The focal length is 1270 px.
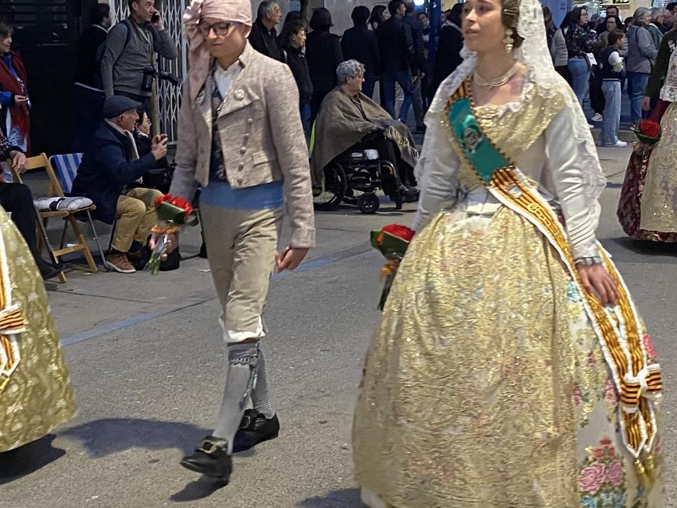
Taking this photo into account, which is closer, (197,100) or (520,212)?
(520,212)

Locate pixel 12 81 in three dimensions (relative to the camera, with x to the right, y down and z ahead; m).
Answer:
(-2.74, -1.45, 10.49)

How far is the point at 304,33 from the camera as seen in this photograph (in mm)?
13268

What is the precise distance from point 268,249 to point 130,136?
465 centimetres

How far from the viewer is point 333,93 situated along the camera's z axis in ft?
39.7

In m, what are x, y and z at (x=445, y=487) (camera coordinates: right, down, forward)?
(0.32, 0.71, 3.92)

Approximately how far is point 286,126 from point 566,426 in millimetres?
1737

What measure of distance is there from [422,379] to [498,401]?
0.24 metres

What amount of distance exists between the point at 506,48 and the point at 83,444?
98.4 inches

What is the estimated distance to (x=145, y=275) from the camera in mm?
9275

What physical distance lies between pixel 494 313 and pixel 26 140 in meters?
7.94

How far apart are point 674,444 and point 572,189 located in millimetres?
1634

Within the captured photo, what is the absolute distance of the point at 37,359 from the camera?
4.98 meters

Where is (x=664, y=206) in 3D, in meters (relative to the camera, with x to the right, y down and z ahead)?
(2.38, -0.35, 9.52)

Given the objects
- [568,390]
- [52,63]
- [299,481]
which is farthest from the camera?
[52,63]

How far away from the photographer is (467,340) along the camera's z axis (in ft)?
12.8

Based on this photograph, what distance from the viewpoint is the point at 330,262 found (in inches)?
376

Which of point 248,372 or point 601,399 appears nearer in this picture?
point 601,399

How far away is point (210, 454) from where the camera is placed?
4769mm

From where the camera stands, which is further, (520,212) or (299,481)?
(299,481)

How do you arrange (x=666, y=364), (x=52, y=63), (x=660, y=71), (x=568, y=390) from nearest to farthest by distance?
(x=568, y=390)
(x=666, y=364)
(x=660, y=71)
(x=52, y=63)

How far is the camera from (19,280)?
500 centimetres

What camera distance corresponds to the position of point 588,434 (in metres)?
3.91
